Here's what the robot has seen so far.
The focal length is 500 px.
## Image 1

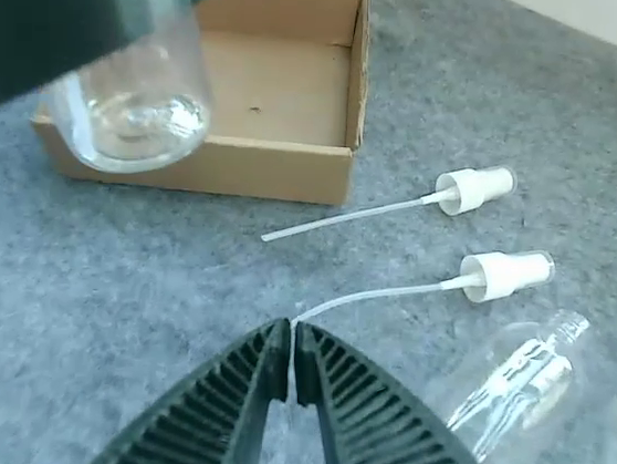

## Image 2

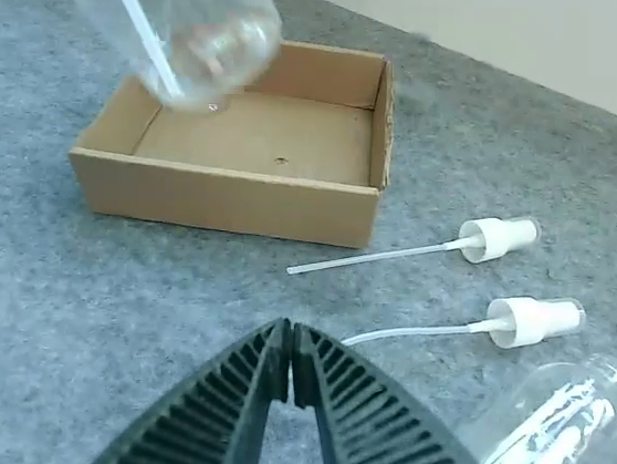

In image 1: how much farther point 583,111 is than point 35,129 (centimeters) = 8.9
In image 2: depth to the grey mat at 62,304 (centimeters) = 23.0
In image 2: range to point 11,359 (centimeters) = 21.0
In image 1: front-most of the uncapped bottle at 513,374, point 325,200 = uncapped bottle at 513,374
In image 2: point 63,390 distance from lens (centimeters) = 20.2
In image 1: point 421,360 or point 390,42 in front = point 421,360
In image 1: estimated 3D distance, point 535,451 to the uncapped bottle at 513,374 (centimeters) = 3.3
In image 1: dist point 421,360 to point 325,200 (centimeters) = 9.5
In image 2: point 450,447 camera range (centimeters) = 8.1
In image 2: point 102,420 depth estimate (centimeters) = 19.4
